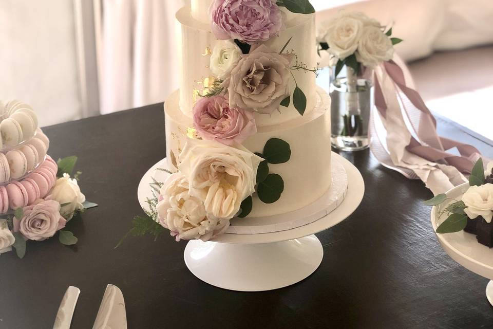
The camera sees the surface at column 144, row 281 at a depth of 1.5 meters.
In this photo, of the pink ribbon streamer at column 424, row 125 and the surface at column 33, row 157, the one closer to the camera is the surface at column 33, row 157.
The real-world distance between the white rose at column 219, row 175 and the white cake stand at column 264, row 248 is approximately 0.2 meters.
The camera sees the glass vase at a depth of 1.9 meters.
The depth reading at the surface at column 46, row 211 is 1.6 meters.
